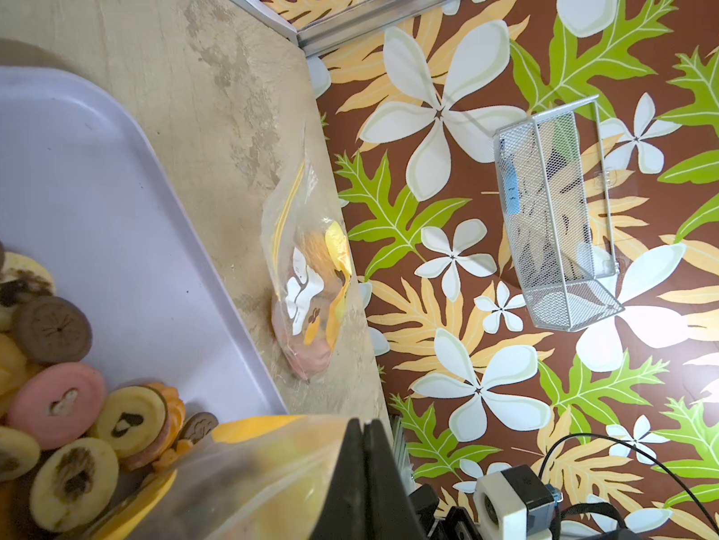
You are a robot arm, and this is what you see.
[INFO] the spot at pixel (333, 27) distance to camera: 18.6 inches
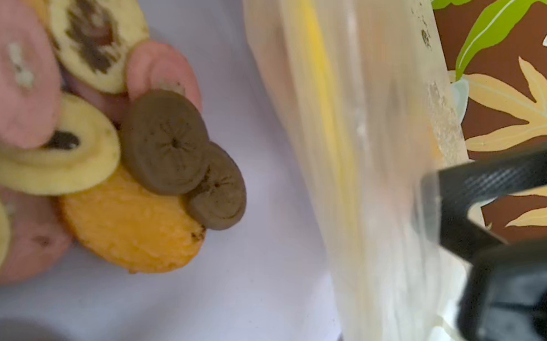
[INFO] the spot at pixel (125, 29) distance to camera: 5.1 inches
